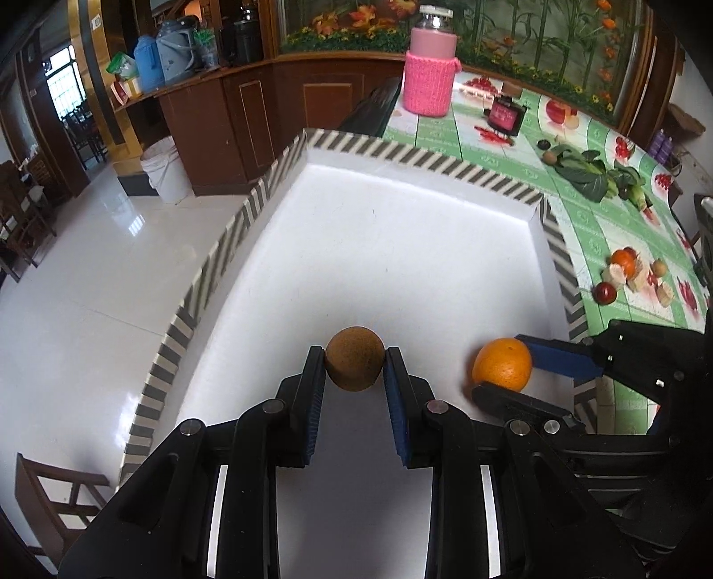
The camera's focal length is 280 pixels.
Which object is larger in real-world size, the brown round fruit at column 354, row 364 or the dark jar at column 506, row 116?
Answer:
the dark jar
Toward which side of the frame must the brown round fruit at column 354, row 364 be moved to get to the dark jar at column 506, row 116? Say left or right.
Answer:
right
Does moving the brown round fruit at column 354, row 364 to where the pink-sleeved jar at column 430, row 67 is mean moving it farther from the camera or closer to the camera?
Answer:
farther
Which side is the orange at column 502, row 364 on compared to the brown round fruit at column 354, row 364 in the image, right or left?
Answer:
right
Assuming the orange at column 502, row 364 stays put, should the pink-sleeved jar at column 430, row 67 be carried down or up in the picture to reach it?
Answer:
down
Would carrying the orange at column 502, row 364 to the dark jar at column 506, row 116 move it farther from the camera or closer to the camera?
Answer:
farther
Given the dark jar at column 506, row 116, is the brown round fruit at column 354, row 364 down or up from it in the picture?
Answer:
down
